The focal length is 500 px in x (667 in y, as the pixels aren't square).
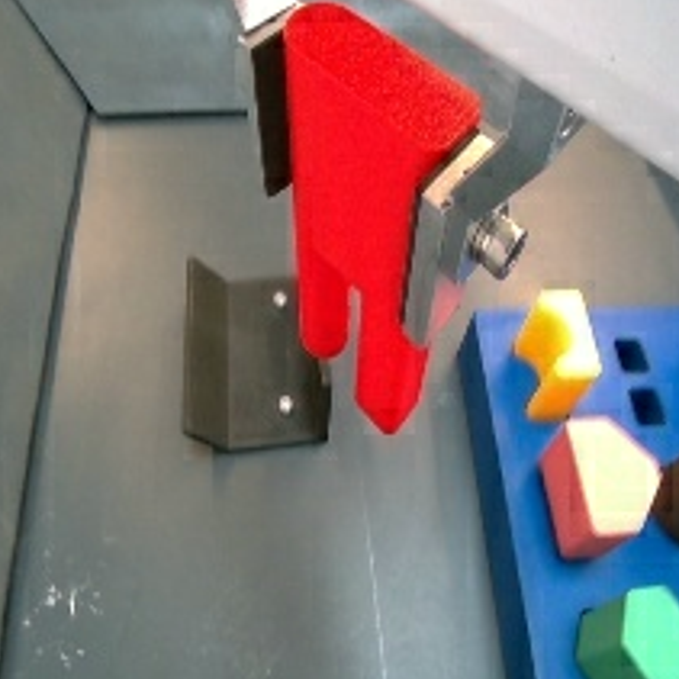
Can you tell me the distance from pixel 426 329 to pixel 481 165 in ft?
0.132

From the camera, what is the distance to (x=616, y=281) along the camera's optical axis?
48.0 cm

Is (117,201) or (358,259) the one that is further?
(117,201)

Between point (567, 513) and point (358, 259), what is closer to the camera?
point (358, 259)

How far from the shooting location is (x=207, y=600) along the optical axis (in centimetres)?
34.3

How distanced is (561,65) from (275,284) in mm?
387

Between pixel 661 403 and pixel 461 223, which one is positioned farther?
pixel 661 403

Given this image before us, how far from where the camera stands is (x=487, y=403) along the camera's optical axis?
36.7 cm

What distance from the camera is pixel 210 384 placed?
1.265ft

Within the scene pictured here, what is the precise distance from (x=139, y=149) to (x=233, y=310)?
0.614ft

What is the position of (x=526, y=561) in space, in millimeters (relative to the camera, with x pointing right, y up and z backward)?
(118, -106, -321)

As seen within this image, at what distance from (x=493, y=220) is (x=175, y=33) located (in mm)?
503

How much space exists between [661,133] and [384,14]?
1.740ft

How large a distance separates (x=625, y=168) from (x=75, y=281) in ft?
1.850

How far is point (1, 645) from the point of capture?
12.68 inches

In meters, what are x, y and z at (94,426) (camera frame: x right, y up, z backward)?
(-0.191, -0.051, -0.387)

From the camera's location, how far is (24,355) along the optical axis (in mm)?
384

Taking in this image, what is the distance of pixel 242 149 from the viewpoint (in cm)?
51.6

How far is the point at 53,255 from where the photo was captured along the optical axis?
0.433 metres

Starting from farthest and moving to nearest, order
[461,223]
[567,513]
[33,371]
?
[33,371] > [567,513] > [461,223]

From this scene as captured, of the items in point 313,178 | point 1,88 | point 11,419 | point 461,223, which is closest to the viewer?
point 461,223

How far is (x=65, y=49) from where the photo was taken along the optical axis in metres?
0.505

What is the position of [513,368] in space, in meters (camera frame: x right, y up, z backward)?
(0.129, -0.016, -0.376)
